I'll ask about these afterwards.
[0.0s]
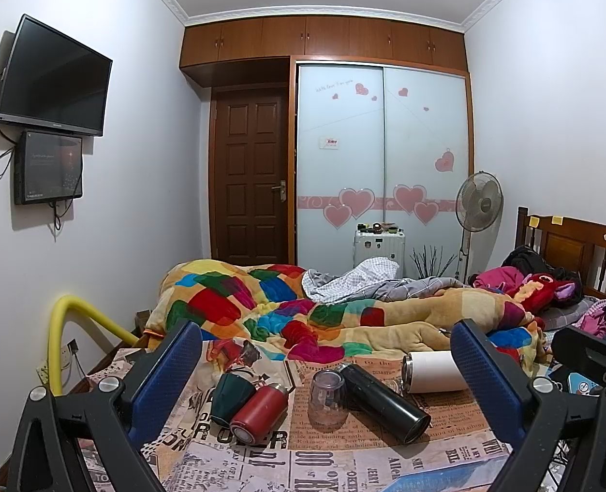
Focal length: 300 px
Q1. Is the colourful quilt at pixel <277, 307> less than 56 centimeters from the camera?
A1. no

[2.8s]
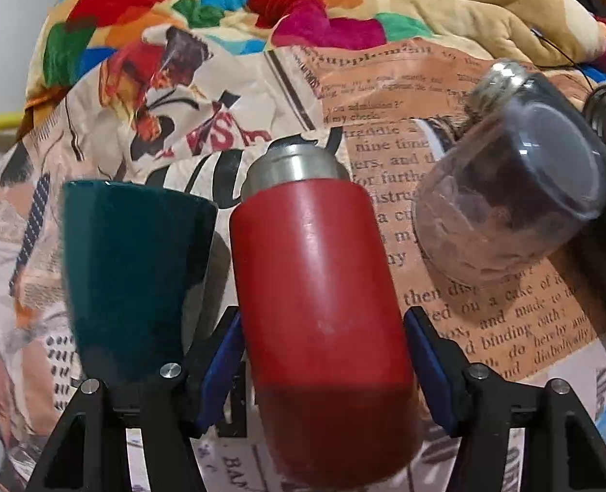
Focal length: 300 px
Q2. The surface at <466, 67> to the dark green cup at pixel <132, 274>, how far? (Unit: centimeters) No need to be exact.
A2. About 41 centimeters.

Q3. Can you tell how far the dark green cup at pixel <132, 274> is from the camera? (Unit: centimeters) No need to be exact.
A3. The dark green cup at pixel <132, 274> sits about 9 centimeters away.

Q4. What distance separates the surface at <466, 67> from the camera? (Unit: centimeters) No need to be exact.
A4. Looks like 29 centimeters.

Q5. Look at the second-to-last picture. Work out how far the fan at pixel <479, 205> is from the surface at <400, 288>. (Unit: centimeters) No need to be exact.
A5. roughly 119 centimeters

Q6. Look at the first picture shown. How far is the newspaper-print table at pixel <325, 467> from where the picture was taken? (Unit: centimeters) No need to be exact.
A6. 36 centimeters from the camera.

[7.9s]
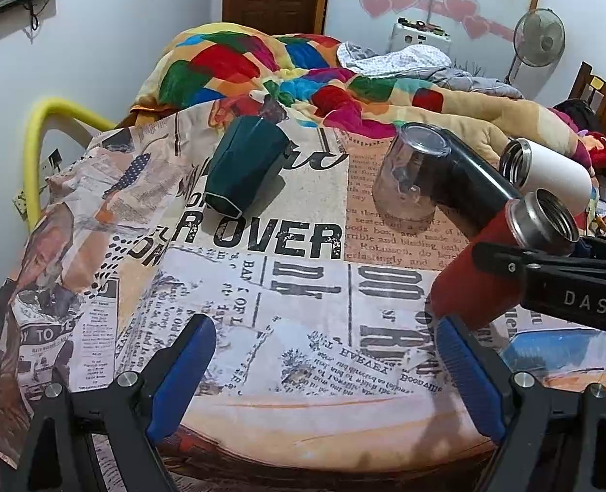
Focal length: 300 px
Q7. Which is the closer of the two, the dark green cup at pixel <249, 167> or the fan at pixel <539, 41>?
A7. I'd say the dark green cup.

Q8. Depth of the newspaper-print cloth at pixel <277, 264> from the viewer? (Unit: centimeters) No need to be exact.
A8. I'd say 26 centimeters.

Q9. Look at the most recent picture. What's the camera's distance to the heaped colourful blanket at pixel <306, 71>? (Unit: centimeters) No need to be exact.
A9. It's 80 centimeters away.

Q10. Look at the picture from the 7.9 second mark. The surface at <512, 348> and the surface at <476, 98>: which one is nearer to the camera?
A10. The surface at <512, 348> is nearer the lens.

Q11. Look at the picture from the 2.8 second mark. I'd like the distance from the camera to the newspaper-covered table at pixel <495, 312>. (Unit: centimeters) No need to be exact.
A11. Somewhere near 13 centimeters.

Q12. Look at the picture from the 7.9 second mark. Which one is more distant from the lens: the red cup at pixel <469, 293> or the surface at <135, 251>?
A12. Looks like the surface at <135, 251>.

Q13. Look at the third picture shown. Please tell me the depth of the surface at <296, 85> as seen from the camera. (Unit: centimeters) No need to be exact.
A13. It's roughly 73 centimeters from the lens.

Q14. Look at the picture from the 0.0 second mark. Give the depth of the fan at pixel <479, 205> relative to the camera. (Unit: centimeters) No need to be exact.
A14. About 176 centimeters.

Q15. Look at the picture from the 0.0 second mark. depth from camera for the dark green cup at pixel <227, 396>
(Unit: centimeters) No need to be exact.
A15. It's roughly 45 centimeters from the lens.

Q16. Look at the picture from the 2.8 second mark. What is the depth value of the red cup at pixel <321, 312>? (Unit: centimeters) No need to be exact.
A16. The depth is 8 centimeters.

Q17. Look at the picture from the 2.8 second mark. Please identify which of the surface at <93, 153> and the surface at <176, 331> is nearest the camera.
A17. The surface at <176, 331> is the nearer one.

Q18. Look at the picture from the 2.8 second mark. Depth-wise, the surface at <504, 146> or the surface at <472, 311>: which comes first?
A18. The surface at <504, 146> is nearer the lens.

